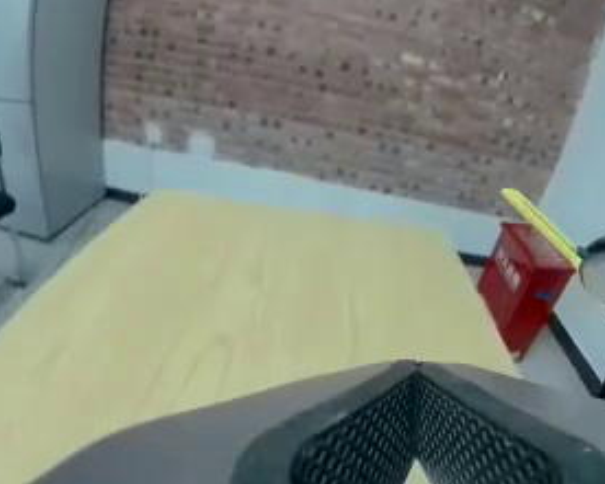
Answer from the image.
### Who's closer to the camera, the spot at pixel (213, 301) or the spot at pixel (551, 71)?
the spot at pixel (213, 301)

### what depth is the spot at pixel (237, 384) at
about 0.31 m

### What depth does the camera see the spot at pixel (237, 104) at?
about 1.61 m

### The spot at pixel (459, 88) — depth?
about 1.37 m

### How far would I have to move to get from the spot at pixel (393, 108) to the spot at pixel (237, 104) in a straight line?
about 0.77 m

